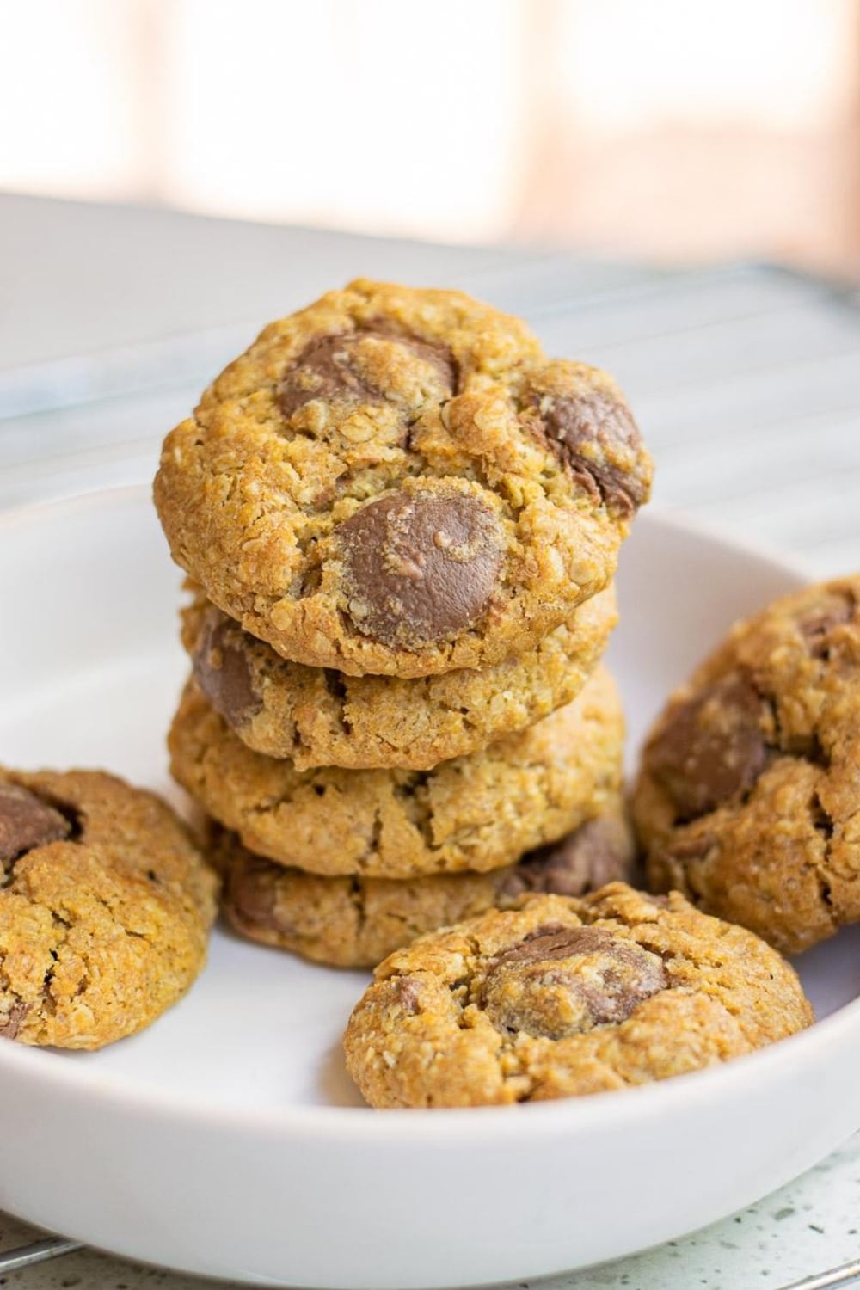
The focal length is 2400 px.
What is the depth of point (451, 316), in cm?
35.2
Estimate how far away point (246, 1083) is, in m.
0.337
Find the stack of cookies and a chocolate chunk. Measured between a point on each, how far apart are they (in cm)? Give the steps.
Stack of cookies: pixel (402, 621), depth ≈ 31.6 cm
Chocolate chunk: pixel (568, 982), depth ≈ 31.7 cm
Gap across the image ≈ 5.3 cm
Depth gap = 31.7 - 31.6 = 0.1 cm
Straight-line distance = √(gap across the image² + depth gap²) = √(5.3² + 0.1²) = 5.3 cm
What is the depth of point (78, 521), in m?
0.432
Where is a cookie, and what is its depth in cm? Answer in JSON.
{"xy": [402, 484], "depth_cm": 32.9}
